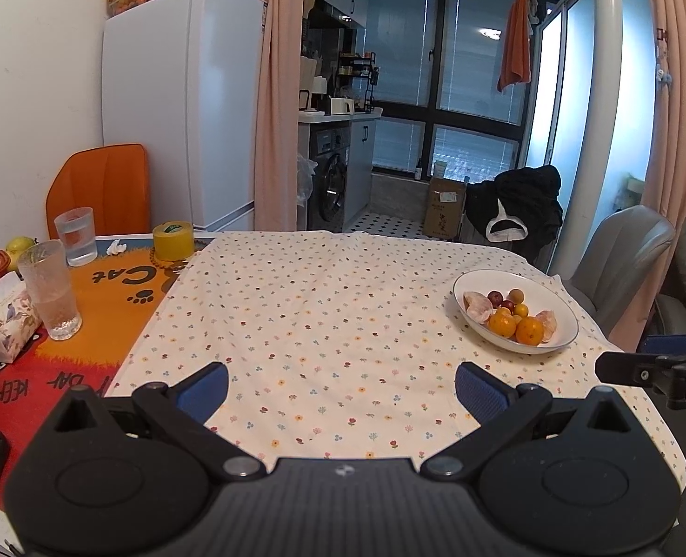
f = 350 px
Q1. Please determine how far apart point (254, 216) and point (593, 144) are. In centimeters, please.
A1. About 146.0 cm, straight-line.

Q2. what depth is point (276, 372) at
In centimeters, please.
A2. 37.1 cm or so.

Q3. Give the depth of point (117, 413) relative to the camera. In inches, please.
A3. About 3.0 in from the camera.

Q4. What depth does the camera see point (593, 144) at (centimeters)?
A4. The depth is 107.0 cm.

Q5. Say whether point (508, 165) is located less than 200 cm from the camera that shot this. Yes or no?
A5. No.

